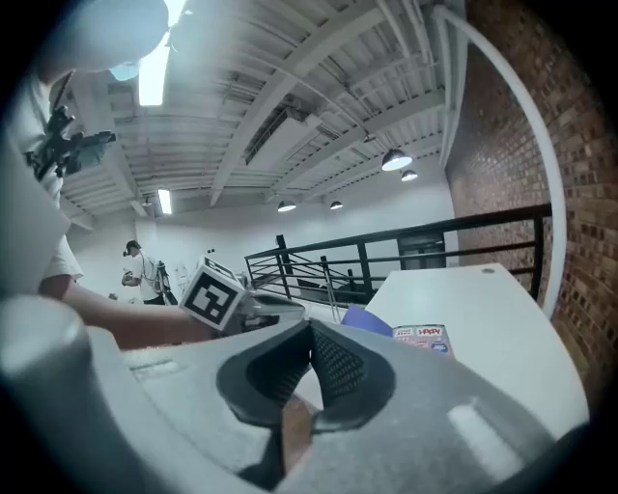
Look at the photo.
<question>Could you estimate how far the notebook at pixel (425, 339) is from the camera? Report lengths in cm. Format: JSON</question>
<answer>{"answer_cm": 28.1}</answer>
